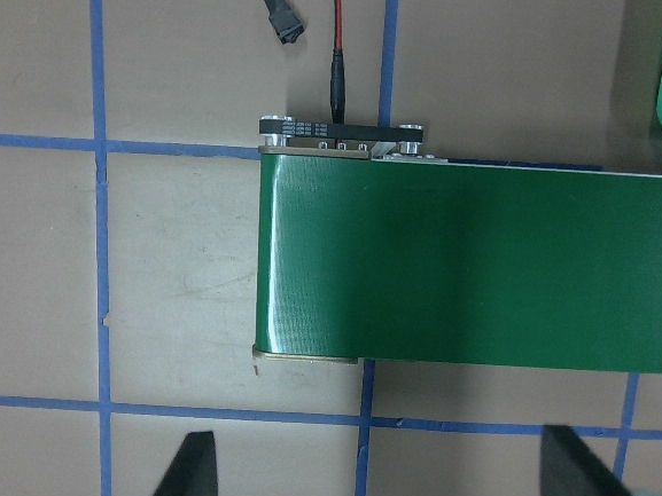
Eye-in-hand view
Estimate depth: the point at [602, 57]. Give it in inches. Just the number. 17.1
Say whether the point at [250, 29] is located less than 40 in from the camera that shot this. Yes.
Estimate how far from the lens the point at [131, 148] is. Give it in inches. Just the number. 17.8
How much distance separates the camera from the point at [448, 477]? Give it in inches. Just the number. 19.8
What depth does the camera see the point at [7, 37] at? Give it in inches. Just the number. 17.2
Pick the farther one: the point at [645, 469] or the point at [601, 7]. point at [645, 469]
What's the distance between the point at [448, 477] and the point at [645, 469]? Give it in inches. Just the number. 7.4
The point at [601, 7] from the point at [602, 57], distance? Give it in inches. Just the number. 1.6
